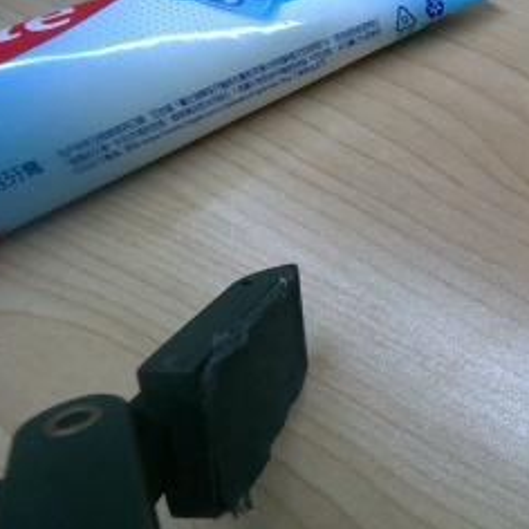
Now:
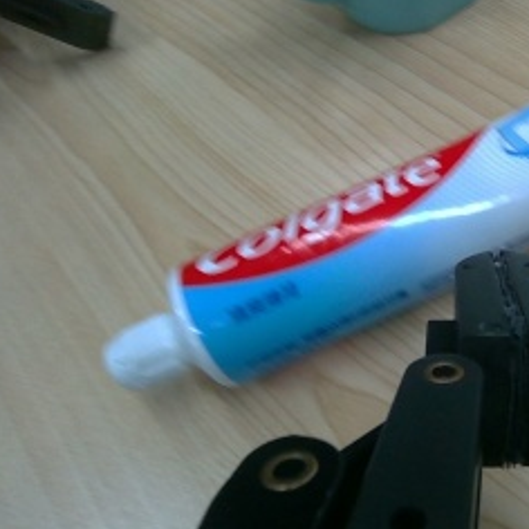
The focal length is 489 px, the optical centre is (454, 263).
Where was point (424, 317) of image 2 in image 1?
[99, 213]
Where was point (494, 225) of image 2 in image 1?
[151, 73]
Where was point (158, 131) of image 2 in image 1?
out of view
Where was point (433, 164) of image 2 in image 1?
[68, 11]
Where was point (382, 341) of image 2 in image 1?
[43, 249]
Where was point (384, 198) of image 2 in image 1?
out of view
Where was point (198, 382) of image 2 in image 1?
out of view
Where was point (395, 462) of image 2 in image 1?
on the gripper
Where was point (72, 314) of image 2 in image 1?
out of view
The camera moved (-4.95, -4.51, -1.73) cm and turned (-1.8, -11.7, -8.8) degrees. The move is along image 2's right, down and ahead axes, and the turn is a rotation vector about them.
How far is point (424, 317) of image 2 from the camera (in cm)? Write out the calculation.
Same point in image 1: (99, 213)
Lens distortion: small
With the camera's turn undone = (99, 213) rotated by (1.8, 11.7, 8.8) degrees = (243, 163)
Parallax in x = 243 - 424 = -181 px
Pixels from centre = 243 - 454 = -211 px
Depth = (focal length × move right - pixels from centre × move ahead) / parallax = (489 × (-4.95) - (-211) × (-1.73)) / (-181) = (-2420.55 - 365.03) / (-181) = -2785.58 / (-181) = 15.4 cm
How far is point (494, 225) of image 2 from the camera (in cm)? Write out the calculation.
Same point in image 1: (151, 73)
Lens distortion: small
With the camera's turn undone = (151, 73) rotated by (1.8, 11.7, 8.8) degrees = (302, 40)
Parallax in x = 302 - 494 = -192 px
Pixels from centre = 302 - 454 = -152 px
Depth = (focal length × move right - pixels from centre × move ahead) / parallax = (489 × (-4.95) - (-152) × (-1.73)) / (-192) = (-2420.55 - 262.96) / (-192) = -2683.51 / (-192) = 14.0 cm
